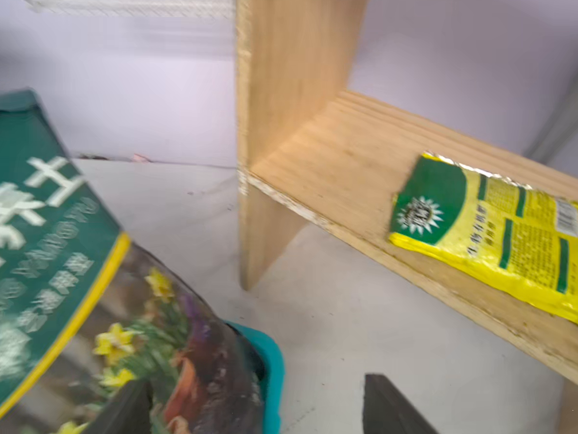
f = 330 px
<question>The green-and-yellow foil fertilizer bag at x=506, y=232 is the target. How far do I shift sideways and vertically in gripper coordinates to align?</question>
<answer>right: 18.5 centimeters / down: 3.4 centimeters</answer>
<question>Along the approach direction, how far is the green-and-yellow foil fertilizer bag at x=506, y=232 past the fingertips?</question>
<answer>around 14.8 centimeters</answer>
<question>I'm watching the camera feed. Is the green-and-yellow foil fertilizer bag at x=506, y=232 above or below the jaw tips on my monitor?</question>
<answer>above</answer>
